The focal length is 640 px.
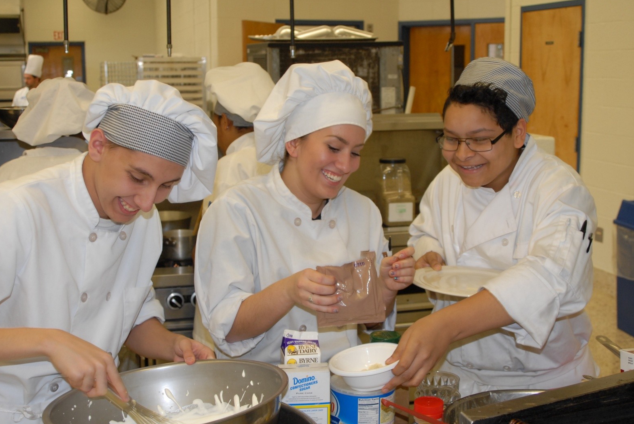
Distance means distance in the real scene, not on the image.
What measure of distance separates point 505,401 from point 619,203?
4.39 metres

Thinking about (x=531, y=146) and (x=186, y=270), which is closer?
(x=531, y=146)

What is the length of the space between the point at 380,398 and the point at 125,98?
0.83 m

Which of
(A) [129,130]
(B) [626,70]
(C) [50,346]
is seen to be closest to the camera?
(C) [50,346]

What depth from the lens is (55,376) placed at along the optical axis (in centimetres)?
146

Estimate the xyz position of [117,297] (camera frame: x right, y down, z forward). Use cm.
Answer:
(-49, 21, 157)

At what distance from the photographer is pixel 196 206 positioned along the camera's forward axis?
3433 mm

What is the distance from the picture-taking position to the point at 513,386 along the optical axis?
5.96 ft

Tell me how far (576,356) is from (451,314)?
0.64 m

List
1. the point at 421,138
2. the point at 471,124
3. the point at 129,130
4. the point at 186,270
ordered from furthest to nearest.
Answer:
the point at 421,138, the point at 186,270, the point at 471,124, the point at 129,130

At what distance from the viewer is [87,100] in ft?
9.75

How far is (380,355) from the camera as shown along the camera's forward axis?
1.36 metres

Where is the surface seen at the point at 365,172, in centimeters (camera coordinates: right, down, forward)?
(26, -21, 345)

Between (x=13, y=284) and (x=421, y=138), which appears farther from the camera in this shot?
(x=421, y=138)

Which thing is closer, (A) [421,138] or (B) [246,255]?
(B) [246,255]

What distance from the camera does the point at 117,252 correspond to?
1.55 metres

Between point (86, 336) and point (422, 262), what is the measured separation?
0.98 metres

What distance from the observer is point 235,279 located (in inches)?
66.3

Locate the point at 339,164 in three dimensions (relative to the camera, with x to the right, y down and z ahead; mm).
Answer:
(60, -130, 1731)

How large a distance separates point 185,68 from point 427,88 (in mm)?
5630

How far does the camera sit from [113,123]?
1371mm

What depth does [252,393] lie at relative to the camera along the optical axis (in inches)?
49.4

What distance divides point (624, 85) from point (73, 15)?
28.9ft
